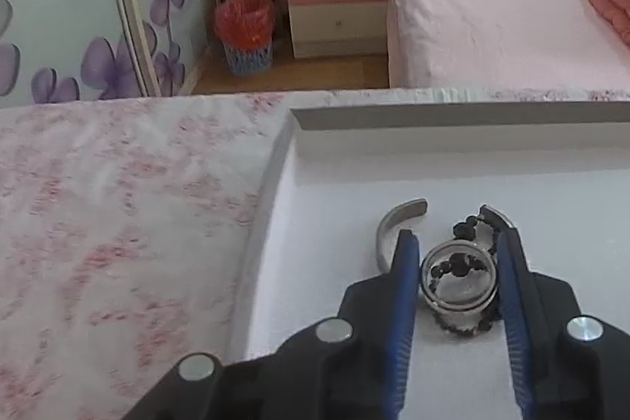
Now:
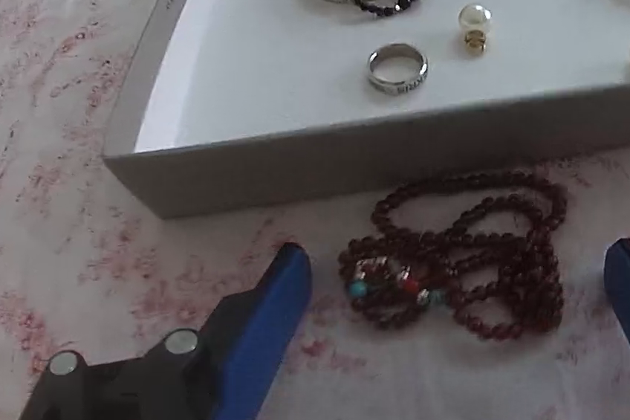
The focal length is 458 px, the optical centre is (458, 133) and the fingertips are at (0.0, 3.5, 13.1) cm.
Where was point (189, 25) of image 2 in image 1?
[260, 309]
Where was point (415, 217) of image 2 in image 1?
out of view
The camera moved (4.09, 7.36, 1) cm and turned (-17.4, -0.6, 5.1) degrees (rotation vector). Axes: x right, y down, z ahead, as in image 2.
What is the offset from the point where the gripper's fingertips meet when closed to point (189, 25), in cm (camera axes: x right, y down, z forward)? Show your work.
In image 1: (260, 309)
Lens distortion: too large to triangulate
Estimated depth ≈ 16.6 cm
Right of the camera ≈ -11.4 cm
Down from the camera ≈ -4.5 cm
Offset = (right, down, depth) - fingertips = (-11.4, -4.5, 16.6) - (0.0, 3.5, 13.1) = (-11.4, -8.0, 3.5) cm
Is that point where the fingertips would close? no
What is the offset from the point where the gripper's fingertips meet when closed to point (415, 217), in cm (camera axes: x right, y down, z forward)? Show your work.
In image 1: out of view, so can't triangulate
Estimated depth ≈ 12.8 cm
Right of the camera = (x - centre x) · depth / focal length = (415 - 458) · 12.8 / 458 = -1.2 cm
Down from the camera = (y - centre y) · depth / focal length = (217 - 133) · 12.8 / 458 = 2.3 cm
Offset = (right, down, depth) - fingertips = (-1.2, 2.3, 12.8) - (0.0, 3.5, 13.1) = (-1.2, -1.2, -0.3) cm
Is that point where the fingertips would close? maybe
